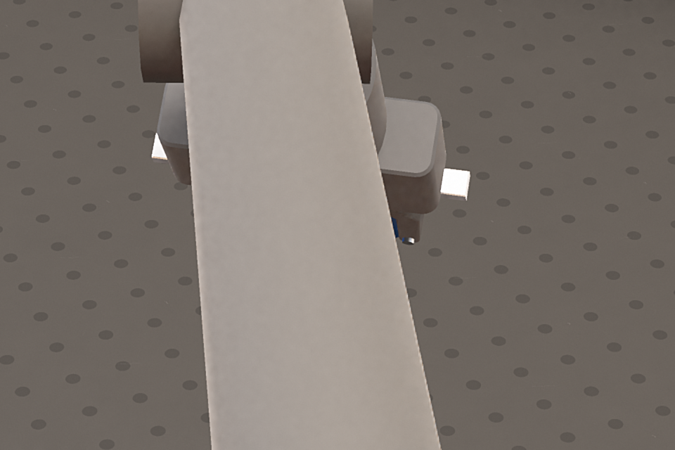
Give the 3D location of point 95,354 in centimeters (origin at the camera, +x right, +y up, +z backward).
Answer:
(-23.2, -12.4, -262.3)

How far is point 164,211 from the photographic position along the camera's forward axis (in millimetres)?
2803

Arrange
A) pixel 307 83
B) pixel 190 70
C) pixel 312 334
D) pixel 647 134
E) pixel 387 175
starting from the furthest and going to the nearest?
1. pixel 647 134
2. pixel 387 175
3. pixel 190 70
4. pixel 307 83
5. pixel 312 334

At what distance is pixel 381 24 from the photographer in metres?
3.084

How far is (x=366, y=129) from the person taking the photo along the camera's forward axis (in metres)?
0.698

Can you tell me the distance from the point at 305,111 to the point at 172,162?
28.9 cm

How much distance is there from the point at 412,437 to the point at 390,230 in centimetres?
10.6

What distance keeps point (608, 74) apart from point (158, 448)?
0.773 meters

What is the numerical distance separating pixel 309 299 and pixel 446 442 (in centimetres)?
194.6

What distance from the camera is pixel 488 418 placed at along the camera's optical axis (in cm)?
255.6

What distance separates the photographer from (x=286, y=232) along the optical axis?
0.623m

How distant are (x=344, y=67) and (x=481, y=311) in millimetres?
1966

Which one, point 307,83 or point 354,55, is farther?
point 354,55

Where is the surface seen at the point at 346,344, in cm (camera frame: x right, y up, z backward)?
(0.2, -2.5, -57.6)

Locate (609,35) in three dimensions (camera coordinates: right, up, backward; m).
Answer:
(0.305, 0.213, -3.072)

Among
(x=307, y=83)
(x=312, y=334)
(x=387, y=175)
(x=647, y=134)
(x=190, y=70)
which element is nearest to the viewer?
(x=312, y=334)

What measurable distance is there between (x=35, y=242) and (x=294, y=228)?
215.7cm

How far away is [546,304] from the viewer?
8.830 feet

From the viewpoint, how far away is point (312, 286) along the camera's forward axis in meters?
0.599

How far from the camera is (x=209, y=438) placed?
8.298 ft

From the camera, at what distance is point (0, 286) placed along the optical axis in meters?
2.703

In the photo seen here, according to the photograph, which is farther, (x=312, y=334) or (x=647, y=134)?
(x=647, y=134)

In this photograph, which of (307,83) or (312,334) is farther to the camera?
(307,83)
